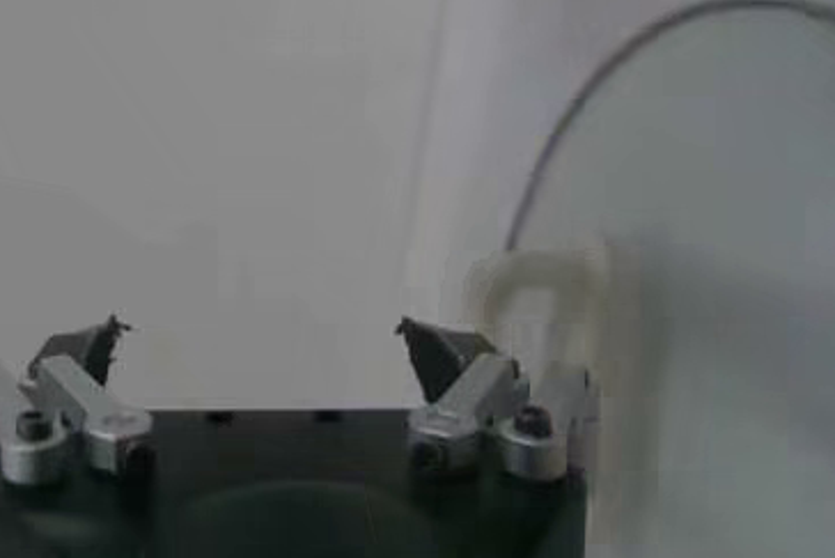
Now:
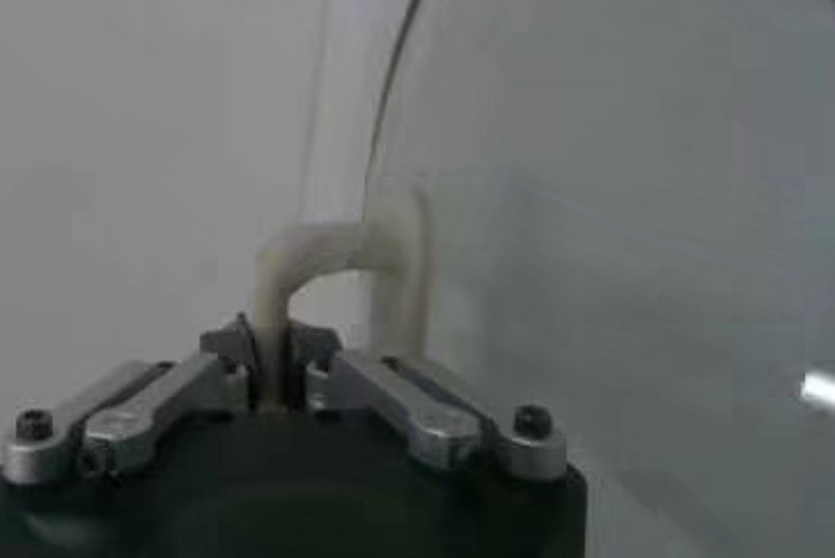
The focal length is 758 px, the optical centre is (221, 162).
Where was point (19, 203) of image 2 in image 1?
[153, 253]
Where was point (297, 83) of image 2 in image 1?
[391, 159]
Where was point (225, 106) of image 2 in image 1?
[329, 177]
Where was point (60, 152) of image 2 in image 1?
[189, 212]
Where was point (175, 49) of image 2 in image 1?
[288, 127]
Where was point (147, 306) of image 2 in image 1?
[258, 348]
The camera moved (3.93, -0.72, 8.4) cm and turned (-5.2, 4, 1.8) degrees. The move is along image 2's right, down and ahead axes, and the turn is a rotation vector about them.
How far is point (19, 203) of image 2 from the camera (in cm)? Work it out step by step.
In image 1: (153, 253)
Lens distortion: small
Corrected for the turn = (153, 253) rotated by (5.2, -4, -1.8) degrees = (102, 187)
Parallax in x = 102 - 19 = 83 px
Pixels from centre = 102 - 221 = -119 px
Depth = (focal length × move right - pixels from centre × move ahead) / parallax = (758 × 3.93 - (-119) × 8.4) / 83 = (2978.94 - (-999.6)) / 83 = 3978.54 / 83 = 47.9 cm
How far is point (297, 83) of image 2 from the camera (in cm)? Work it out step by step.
In image 1: (391, 159)
Lens distortion: small
Corrected for the turn = (391, 159) rotated by (5.2, -4, -1.8) degrees = (336, 86)
Parallax in x = 336 - 297 = 39 px
Pixels from centre = 336 - 221 = 115 px
Depth = (focal length × move right - pixels from centre × move ahead) / parallax = (758 × 3.93 - 115 × 8.4) / 39 = (2978.94 - 966) / 39 = 2012.94 / 39 = 51.6 cm
